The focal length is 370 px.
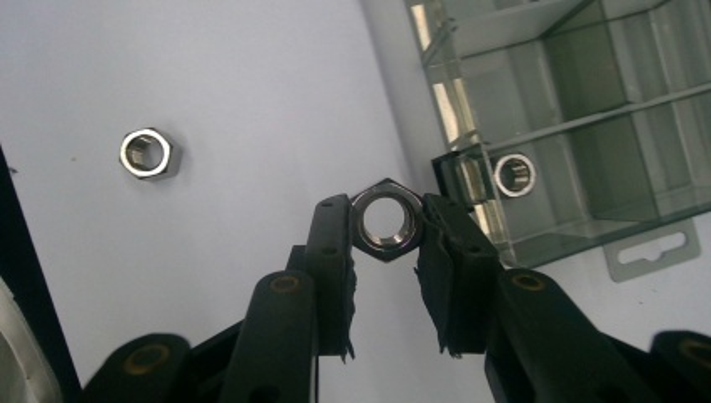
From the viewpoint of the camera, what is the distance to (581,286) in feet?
0.609

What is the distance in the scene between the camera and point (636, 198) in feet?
0.495

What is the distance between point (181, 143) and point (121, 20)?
0.061m

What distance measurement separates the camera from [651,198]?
14.4cm

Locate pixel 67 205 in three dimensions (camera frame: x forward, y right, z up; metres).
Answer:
(0.162, -0.129, -0.002)

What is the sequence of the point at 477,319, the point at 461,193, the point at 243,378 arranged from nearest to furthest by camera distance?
the point at 243,378 → the point at 477,319 → the point at 461,193

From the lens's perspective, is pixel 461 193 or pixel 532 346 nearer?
pixel 532 346

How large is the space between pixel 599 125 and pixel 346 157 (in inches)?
4.46

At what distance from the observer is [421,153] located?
17.7 cm

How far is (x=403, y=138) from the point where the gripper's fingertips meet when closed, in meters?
0.075

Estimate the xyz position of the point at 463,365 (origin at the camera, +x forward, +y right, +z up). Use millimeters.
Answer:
(180, 54, -81)

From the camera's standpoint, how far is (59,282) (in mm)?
162

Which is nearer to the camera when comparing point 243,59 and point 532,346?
point 532,346

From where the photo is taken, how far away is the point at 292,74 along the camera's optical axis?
0.171 meters

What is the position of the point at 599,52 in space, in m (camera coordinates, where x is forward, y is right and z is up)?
(0.148, 0.100, 0.061)

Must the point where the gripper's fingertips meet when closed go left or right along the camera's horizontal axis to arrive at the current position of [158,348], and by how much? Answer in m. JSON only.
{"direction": "left", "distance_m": 0.038}

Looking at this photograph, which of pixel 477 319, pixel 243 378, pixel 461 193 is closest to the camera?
pixel 243 378

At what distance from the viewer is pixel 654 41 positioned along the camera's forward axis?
18.6cm

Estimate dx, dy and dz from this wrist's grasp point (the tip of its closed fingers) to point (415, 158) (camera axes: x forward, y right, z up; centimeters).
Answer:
(6.4, 2.0, 2.7)

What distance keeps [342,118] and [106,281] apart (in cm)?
13.1

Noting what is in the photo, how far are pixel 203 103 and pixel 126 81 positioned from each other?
0.116ft

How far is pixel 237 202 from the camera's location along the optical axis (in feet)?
0.553

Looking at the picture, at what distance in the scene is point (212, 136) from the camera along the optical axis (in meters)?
0.167

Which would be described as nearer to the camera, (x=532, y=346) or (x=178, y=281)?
(x=532, y=346)

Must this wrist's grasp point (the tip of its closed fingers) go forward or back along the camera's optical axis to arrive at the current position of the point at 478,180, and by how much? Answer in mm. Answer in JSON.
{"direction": "forward", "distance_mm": 29}

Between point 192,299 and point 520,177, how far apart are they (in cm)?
16.3

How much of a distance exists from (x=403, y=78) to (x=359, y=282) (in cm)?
10.1
